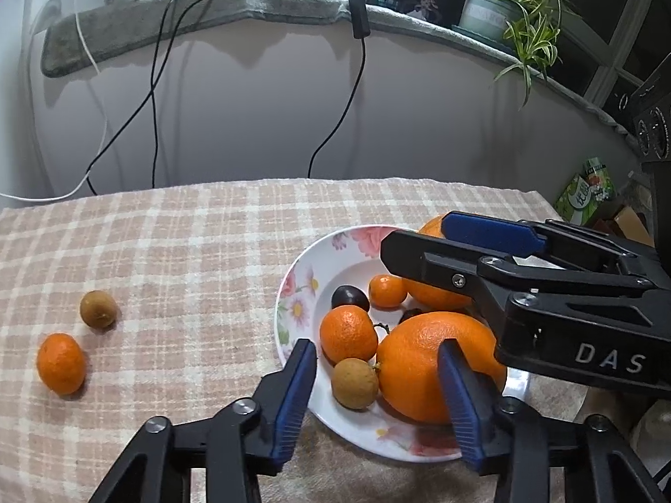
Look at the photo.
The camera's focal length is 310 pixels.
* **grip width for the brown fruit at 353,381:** 2.4 centimetres
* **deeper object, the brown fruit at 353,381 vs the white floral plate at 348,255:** The white floral plate
